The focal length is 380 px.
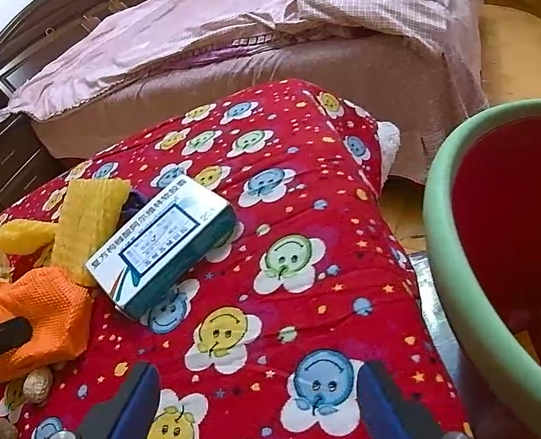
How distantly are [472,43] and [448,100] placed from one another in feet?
1.336

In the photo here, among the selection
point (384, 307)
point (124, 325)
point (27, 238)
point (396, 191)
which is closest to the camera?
point (384, 307)

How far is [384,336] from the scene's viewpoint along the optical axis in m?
0.147

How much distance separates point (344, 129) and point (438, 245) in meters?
0.280

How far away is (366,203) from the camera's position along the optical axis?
21.9cm

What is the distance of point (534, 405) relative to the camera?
102 mm

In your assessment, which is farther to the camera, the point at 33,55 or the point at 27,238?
the point at 33,55

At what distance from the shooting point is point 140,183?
1.069 ft

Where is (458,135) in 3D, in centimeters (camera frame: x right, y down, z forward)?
(11.3, -5.4, 20.3)

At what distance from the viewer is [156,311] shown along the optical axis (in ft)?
0.670

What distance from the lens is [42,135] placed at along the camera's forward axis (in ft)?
5.289

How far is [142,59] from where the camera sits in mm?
1137

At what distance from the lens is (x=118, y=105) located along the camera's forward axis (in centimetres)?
119.6

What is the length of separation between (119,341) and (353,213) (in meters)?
0.151

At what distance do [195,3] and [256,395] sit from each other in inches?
85.03

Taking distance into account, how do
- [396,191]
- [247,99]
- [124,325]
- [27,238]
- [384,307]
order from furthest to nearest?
[396,191] → [247,99] → [27,238] → [124,325] → [384,307]

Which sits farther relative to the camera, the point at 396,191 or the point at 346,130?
the point at 396,191

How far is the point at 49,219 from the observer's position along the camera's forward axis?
358 millimetres

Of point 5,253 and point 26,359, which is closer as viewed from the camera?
point 26,359

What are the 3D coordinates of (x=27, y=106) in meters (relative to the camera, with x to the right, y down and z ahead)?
(-1.224, -0.627, 1.569)

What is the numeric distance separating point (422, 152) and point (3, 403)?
0.847m

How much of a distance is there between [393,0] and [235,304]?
737mm

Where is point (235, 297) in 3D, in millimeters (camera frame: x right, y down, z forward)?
(-18, 40, 191)
